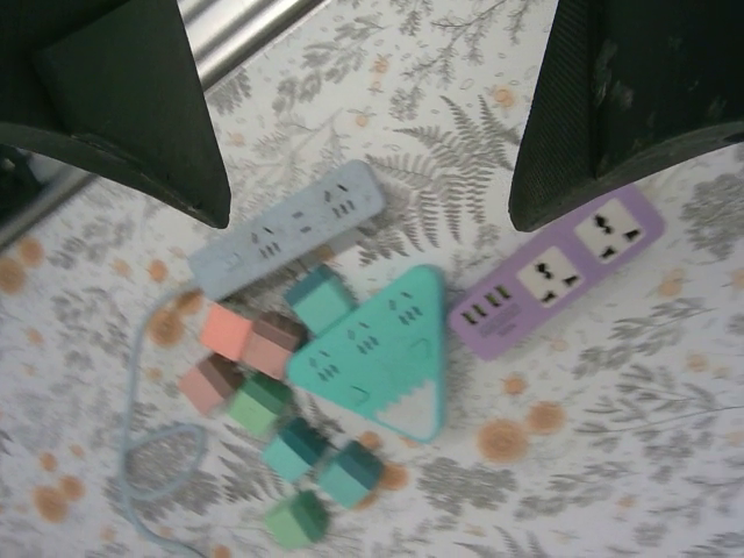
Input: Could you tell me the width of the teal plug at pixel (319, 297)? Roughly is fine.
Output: 2 in.
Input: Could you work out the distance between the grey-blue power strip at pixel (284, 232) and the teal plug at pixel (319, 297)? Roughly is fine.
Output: 2 in.
